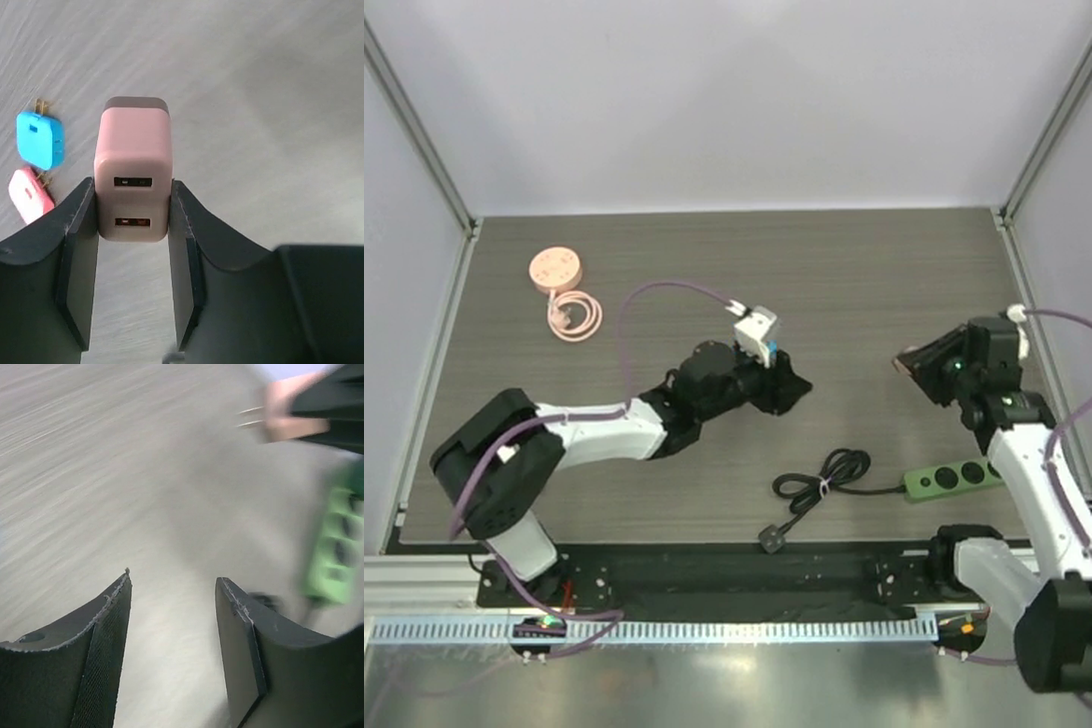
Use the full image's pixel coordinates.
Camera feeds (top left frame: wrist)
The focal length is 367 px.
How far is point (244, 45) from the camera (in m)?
0.24
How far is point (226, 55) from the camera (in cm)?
25.1
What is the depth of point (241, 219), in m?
0.27
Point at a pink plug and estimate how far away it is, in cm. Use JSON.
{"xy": [133, 164], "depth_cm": 11.8}
